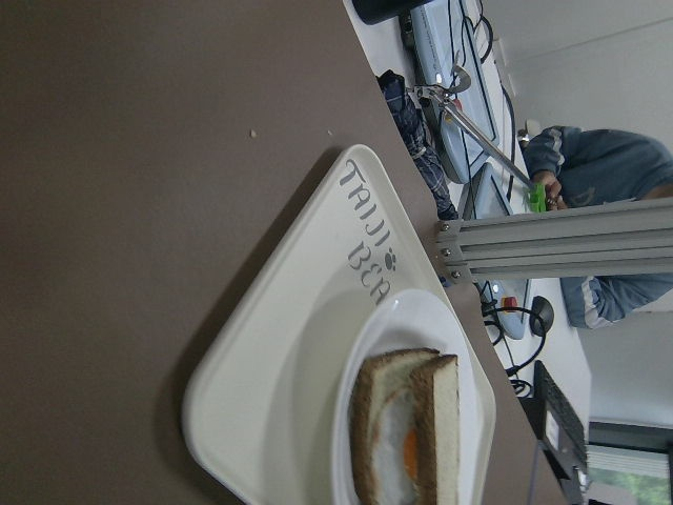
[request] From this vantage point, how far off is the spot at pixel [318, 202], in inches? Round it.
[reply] Roughly 14 inches.
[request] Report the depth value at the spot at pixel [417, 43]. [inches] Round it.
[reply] Around 29 inches.
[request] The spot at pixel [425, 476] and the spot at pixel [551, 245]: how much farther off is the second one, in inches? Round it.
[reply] By about 6 inches.
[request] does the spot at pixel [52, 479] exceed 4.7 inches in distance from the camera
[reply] Yes.
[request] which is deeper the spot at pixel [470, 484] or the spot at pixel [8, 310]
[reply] The spot at pixel [470, 484] sits farther back.
